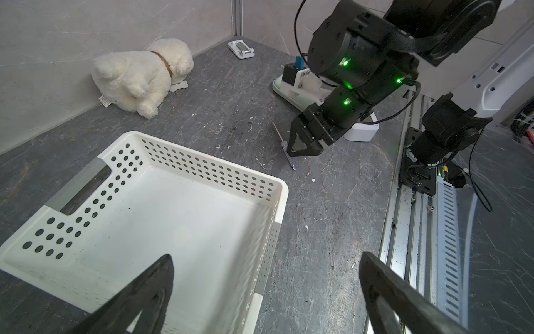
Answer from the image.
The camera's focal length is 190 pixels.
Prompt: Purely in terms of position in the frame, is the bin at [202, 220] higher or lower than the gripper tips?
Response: higher

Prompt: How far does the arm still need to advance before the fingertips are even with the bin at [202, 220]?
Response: 19.2 centimeters

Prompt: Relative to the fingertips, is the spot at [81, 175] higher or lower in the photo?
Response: higher

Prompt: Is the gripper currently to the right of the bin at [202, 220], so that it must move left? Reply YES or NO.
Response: YES

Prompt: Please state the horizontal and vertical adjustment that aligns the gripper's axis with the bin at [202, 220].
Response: 11.4 centimeters left / 14.9 centimeters down

